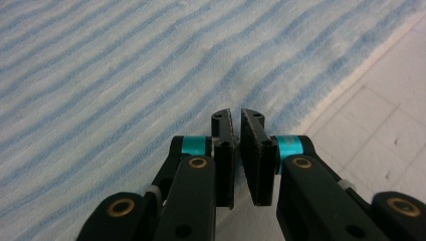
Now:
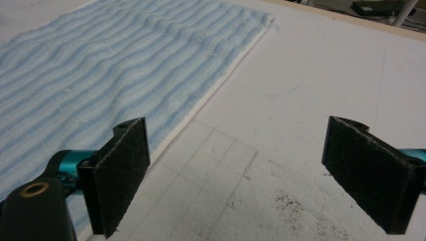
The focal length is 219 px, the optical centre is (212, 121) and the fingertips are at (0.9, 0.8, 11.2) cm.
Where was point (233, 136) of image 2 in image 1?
out of view
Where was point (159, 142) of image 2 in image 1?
[318, 97]
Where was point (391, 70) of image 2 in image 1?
out of view
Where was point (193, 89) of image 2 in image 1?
[368, 27]
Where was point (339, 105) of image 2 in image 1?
out of view
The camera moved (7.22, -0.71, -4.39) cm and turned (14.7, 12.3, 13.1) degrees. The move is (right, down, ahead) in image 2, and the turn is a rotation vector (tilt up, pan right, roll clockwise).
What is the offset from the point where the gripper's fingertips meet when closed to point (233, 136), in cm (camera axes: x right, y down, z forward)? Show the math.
In image 1: out of view, so can't triangulate
Depth by eye ≈ 17.7 cm
Right of the camera = (x - centre x) × depth / focal length = (233 - 212) × 17.7 / 219 = 1.7 cm
Down from the camera = (y - centre y) × depth / focal length = (136 - 121) × 17.7 / 219 = 1.2 cm
Offset = (right, down, depth) - fingertips = (1.7, 1.2, 17.7) - (0.9, 0.8, 11.2) = (0.8, 0.4, 6.5) cm
Between the fingers? no
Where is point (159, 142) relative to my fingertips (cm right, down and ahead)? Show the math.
In image 1: (318, 97)
Lens distortion: small
Corrected for the turn = (318, 97) rotated by (-14.7, -12.3, -13.1) degrees = (263, 136)
Shift in x = 263 - 159 = 104 px
Pixels from centre = 263 - 212 = 51 px
Depth = (focal length × move right - pixels from centre × move ahead) / shift = (219 × 7.22 - 51 × (-4.39)) / 104 = (1581.18 - (-223.89)) / 104 = 1805.07 / 104 = 17.4 cm
Right of the camera = (x - centre x) × depth / focal length = (159 - 212) × 17.4 / 219 = -4.2 cm
Down from the camera = (y - centre y) × depth / focal length = (142 - 121) × 17.4 / 219 = 1.7 cm
Offset = (right, down, depth) - fingertips = (-4.2, 1.7, 17.4) - (0.9, 0.8, 11.2) = (-5.1, 0.9, 6.2) cm
Between the fingers? no
